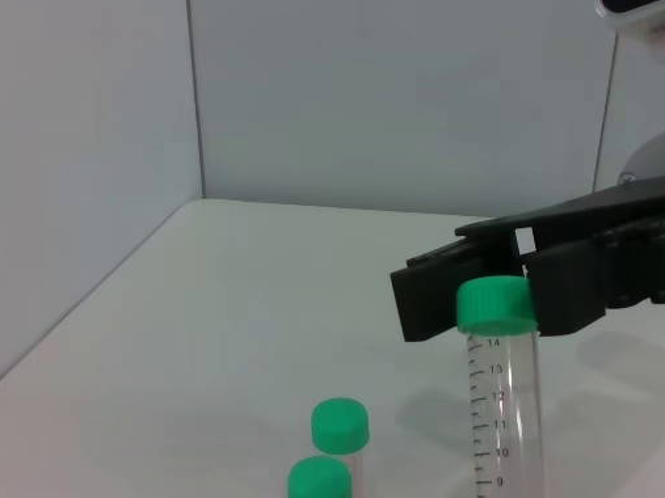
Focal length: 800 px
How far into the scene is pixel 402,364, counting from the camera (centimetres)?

52.6 cm.

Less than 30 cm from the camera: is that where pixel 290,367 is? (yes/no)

No.

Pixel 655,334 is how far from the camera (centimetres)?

56.6 cm.

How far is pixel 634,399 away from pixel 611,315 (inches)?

4.2 in.

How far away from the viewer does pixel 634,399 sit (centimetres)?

49.6 cm.

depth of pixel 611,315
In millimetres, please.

590 mm.

